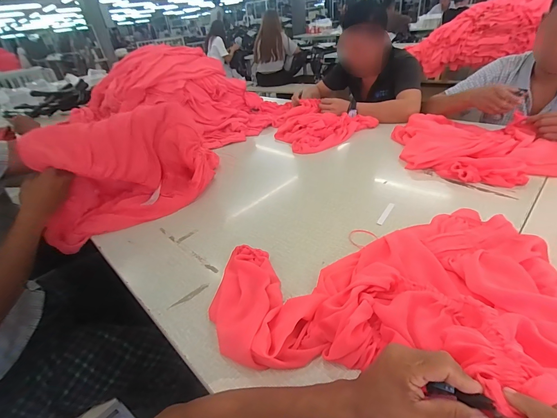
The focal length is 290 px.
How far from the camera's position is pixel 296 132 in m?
1.104

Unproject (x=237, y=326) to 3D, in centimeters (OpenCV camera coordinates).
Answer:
(-6.2, 18.0, 44.8)

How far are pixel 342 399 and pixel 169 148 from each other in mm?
686

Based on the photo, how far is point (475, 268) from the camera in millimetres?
477

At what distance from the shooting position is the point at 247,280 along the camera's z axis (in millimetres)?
524

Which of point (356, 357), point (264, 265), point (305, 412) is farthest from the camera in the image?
point (264, 265)

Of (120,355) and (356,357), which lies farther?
(120,355)

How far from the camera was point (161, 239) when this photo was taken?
0.671m

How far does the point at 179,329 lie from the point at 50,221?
1.369 feet

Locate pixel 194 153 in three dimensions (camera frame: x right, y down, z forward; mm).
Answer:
(-225, -149, 785)

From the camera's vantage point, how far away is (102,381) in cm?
66.6

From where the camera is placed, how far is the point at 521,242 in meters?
0.512

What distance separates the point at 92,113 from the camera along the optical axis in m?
1.108

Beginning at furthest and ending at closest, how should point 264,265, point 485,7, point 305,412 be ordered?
point 485,7, point 264,265, point 305,412

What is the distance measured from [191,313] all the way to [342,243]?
0.324m

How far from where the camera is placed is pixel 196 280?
1.839 ft

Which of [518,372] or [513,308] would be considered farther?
[513,308]

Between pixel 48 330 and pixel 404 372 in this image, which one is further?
pixel 48 330

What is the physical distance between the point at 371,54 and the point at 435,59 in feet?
3.889

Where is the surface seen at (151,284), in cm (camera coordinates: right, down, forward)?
(-25.0, 14.7, 57.4)

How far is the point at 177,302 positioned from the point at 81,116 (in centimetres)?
89.2

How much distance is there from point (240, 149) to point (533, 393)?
1.023 meters

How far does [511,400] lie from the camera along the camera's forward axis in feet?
0.806
